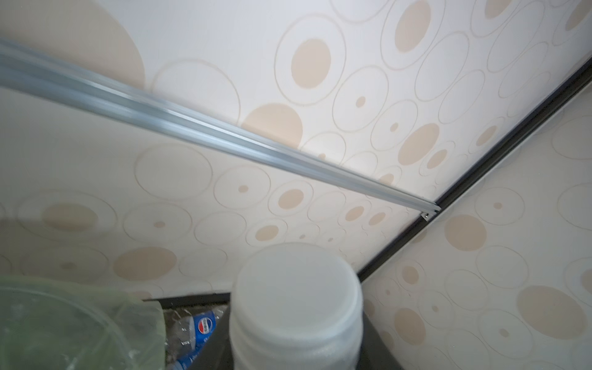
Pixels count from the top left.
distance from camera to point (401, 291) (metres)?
Approximately 0.757 metres.
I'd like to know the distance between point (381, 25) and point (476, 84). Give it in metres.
I get 0.286 metres.
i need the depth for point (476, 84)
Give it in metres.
Depth: 0.417 metres.
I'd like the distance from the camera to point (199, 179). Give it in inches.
Close to 13.4 inches.
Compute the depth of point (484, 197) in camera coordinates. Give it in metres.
That's 0.622 metres.
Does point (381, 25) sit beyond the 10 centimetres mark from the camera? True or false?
true
